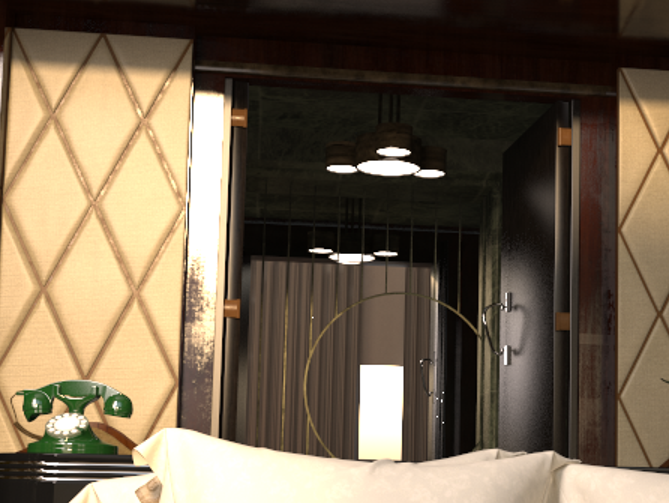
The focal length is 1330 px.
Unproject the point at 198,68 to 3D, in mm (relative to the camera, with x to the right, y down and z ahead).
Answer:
(-468, -634, 4747)

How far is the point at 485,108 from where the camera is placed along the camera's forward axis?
5.83 metres

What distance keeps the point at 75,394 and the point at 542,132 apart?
10.0 feet

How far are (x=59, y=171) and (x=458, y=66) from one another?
4.75ft

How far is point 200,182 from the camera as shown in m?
4.70

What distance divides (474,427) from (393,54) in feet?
7.38

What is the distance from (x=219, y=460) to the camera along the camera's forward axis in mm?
1589

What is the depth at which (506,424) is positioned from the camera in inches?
208

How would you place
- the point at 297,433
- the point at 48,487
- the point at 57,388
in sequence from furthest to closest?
the point at 297,433 > the point at 57,388 > the point at 48,487

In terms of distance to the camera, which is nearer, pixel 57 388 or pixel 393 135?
pixel 57 388

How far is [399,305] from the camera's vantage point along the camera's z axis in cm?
647

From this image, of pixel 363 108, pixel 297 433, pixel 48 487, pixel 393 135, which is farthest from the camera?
pixel 297 433

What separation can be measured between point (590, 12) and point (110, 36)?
1.62 meters

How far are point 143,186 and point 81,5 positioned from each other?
628 millimetres

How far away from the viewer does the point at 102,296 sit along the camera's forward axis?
4.47m

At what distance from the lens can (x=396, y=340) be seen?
6444mm

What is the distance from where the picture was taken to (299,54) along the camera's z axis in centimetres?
480

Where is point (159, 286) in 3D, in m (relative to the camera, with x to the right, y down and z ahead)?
(-0.58, 0.12, 4.50)

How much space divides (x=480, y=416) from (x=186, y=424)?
223 cm

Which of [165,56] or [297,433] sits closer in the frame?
[165,56]

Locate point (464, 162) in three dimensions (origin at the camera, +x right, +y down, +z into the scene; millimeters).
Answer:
(614, -416, 6292)

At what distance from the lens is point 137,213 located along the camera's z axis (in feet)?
14.9

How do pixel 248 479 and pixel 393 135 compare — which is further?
pixel 393 135
